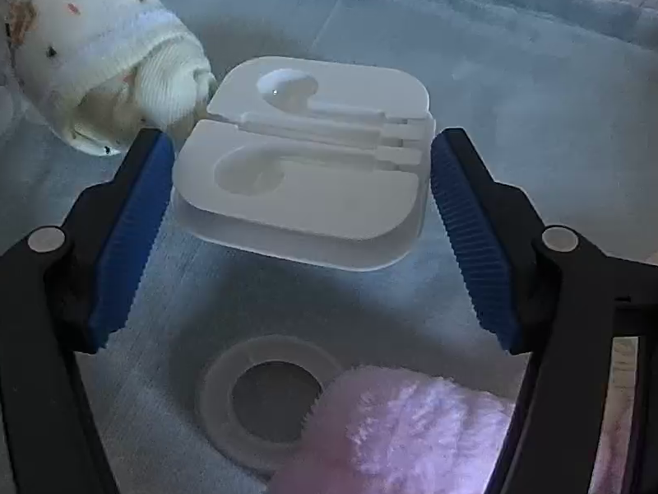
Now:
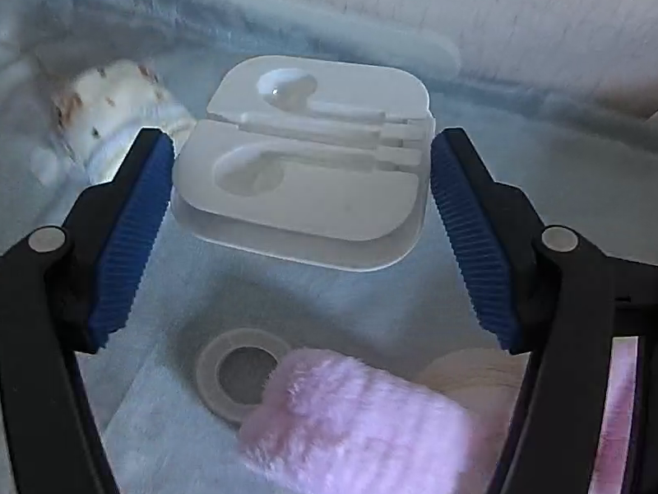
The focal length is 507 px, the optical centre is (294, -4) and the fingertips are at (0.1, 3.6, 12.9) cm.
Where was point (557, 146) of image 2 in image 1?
[653, 76]
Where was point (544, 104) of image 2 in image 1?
[638, 21]
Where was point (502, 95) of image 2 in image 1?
[591, 7]
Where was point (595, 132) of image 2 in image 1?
out of view
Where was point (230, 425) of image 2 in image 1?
[254, 474]
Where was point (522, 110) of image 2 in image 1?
[612, 29]
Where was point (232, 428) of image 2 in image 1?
[258, 479]
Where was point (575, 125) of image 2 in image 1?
out of view
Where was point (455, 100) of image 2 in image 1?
[532, 14]
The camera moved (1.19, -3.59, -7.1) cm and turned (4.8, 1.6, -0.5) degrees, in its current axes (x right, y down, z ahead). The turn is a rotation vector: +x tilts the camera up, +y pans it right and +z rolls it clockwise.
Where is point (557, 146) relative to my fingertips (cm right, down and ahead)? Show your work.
Same point in image 1: (653, 76)
Lens distortion: too large to triangulate
Depth ~ 27.9 cm
Right of the camera ~ 16.6 cm
Down from the camera ~ 9.4 cm
From the fingertips = (right, down, depth) - fingertips = (16.6, 9.4, 27.9) - (0.1, 3.6, 12.9) = (16.5, 5.8, 15.0) cm
Between the fingers? no
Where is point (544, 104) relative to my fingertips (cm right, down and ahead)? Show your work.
Same point in image 1: (638, 21)
Lens distortion: too large to triangulate
Depth ~ 29.1 cm
Right of the camera ~ 16.0 cm
Down from the camera ~ 6.9 cm
From the fingertips = (right, down, depth) - fingertips = (16.0, 6.9, 29.1) - (0.1, 3.6, 12.9) = (15.9, 3.3, 16.2) cm
Between the fingers? no
